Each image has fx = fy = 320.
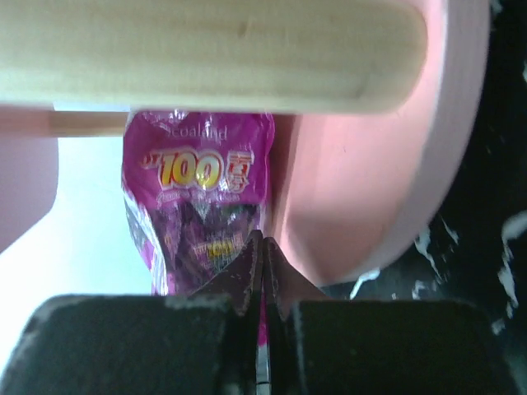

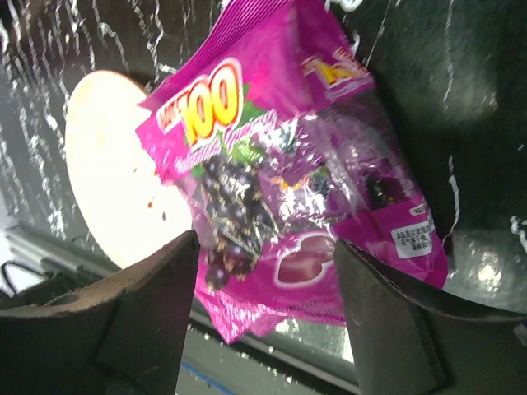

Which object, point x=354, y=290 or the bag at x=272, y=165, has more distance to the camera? the bag at x=272, y=165
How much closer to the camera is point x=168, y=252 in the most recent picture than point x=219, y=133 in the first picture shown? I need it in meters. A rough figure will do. 0.04 metres
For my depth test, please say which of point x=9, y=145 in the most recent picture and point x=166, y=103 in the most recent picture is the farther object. point x=9, y=145 in the most recent picture
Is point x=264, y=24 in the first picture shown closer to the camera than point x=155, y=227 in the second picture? yes
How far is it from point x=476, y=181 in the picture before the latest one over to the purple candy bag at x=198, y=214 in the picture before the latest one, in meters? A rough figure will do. 0.11 metres
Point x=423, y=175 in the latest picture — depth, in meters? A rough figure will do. 0.16 metres
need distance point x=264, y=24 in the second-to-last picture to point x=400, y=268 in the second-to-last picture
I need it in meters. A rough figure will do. 0.11 metres
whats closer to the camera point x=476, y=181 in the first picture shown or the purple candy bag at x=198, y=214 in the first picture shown point x=476, y=181 in the first picture shown
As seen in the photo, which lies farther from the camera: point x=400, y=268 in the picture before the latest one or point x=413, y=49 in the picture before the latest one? point x=400, y=268 in the picture before the latest one
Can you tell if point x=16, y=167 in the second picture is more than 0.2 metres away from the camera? yes
